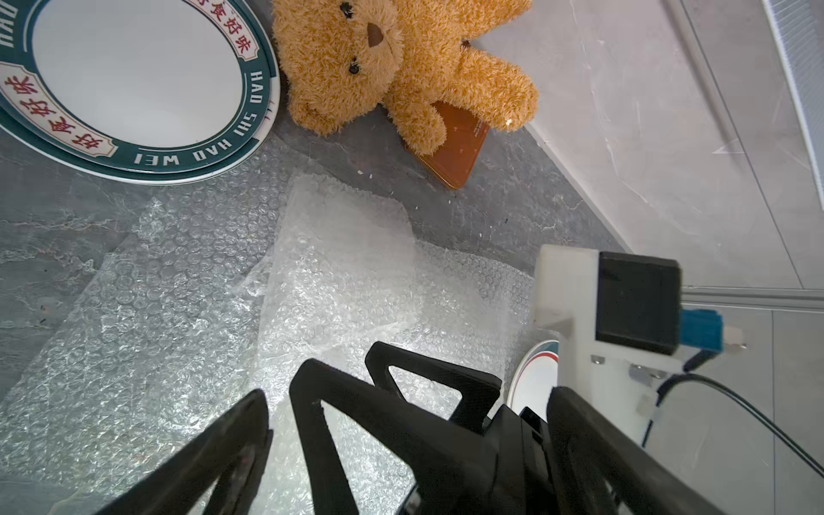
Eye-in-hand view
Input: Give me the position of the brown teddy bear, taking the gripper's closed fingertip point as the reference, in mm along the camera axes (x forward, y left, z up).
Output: (167, 41, 218)
